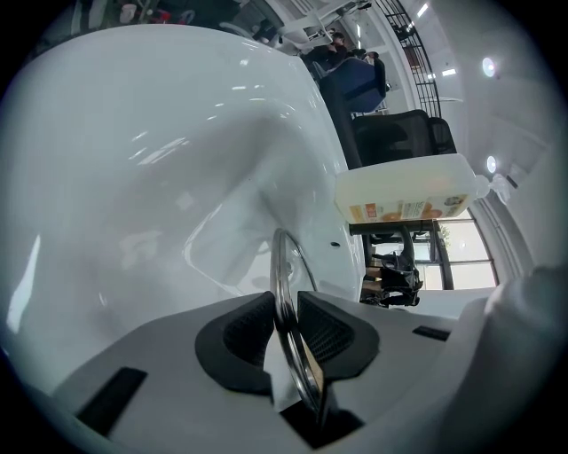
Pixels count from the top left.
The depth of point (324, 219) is 243 mm.
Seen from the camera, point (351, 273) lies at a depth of 347 mm.
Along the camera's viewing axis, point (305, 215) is 249 mm out.
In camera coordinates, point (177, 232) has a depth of 124 mm.
